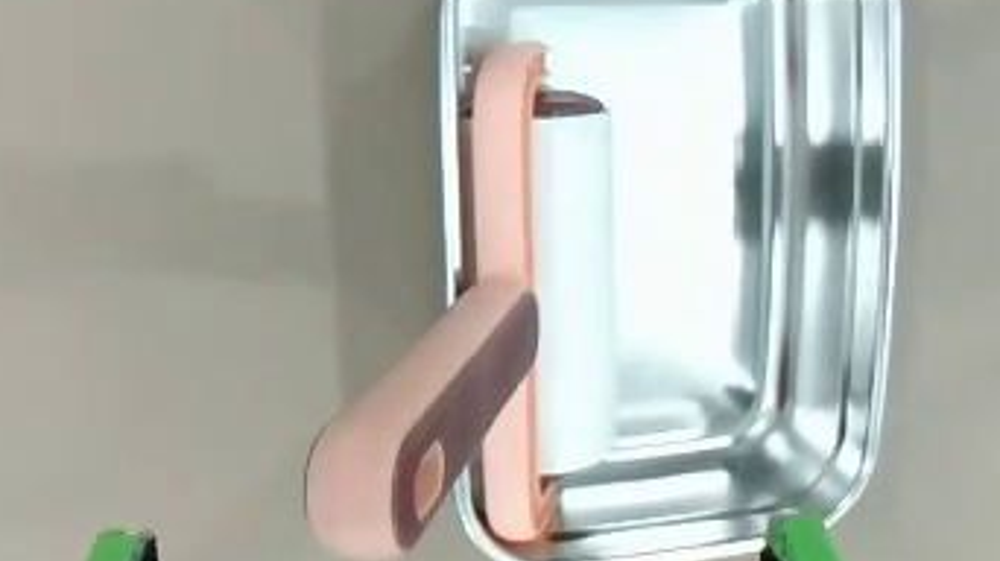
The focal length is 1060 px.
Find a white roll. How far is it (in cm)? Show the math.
Location: (574, 211)
Opposite edges: (570, 94), (577, 468)
Span in the image = √((577 − 570)² + (468 − 94)²) = 374 px
True span ≈ 10.3 cm
Depth = focal length × true span / span in the image = 1060 × 10.3 / 374 = 29.2 cm
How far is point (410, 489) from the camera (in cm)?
16.9
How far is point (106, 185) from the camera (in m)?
0.303
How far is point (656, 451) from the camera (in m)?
0.340
